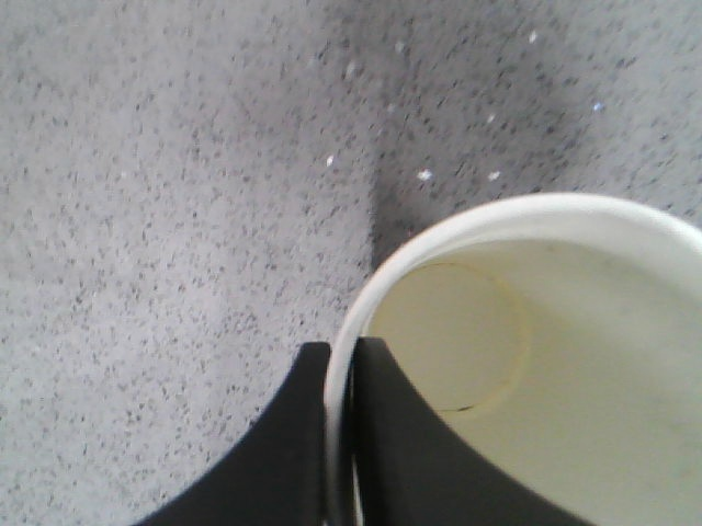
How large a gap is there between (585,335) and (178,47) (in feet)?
0.642

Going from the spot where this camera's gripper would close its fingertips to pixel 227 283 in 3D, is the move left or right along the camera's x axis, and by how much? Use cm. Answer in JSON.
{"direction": "left", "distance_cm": 4.9}

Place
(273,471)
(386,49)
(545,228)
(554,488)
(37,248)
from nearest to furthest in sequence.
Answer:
1. (273,471)
2. (545,228)
3. (554,488)
4. (386,49)
5. (37,248)

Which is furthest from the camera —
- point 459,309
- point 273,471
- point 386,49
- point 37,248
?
point 37,248

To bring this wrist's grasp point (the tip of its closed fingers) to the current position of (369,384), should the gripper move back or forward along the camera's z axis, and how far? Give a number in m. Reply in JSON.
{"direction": "back", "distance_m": 0.025}

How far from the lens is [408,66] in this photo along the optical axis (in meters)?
0.220

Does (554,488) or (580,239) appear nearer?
(580,239)

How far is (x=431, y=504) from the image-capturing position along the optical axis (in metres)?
0.062

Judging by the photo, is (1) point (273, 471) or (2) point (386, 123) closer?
(1) point (273, 471)

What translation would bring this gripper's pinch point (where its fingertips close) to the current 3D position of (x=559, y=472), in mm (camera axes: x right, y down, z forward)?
(55, 30, 19)

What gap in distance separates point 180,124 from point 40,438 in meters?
0.154

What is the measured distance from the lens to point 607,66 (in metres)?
0.209

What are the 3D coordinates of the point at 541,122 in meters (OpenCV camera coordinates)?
(0.078, -0.045, 0.212)

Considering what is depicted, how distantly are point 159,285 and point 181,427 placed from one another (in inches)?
2.43

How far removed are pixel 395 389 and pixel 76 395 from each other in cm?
20.0

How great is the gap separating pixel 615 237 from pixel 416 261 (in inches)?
1.60

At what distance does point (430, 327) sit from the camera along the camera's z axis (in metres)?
0.202

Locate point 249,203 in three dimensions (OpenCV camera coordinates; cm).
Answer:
(-3.9, -1.5, 23.1)

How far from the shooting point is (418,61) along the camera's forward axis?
21.9 cm

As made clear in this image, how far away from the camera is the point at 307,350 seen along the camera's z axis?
110mm

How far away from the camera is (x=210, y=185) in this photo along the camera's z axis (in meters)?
0.234

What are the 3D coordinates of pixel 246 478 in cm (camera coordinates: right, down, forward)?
(-1.2, 3.0, 6.9)

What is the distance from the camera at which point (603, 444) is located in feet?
0.436

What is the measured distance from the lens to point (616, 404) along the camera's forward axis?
133mm

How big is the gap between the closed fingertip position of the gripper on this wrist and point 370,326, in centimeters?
8.7

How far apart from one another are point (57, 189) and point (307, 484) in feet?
0.713

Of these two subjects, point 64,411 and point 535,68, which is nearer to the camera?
point 535,68
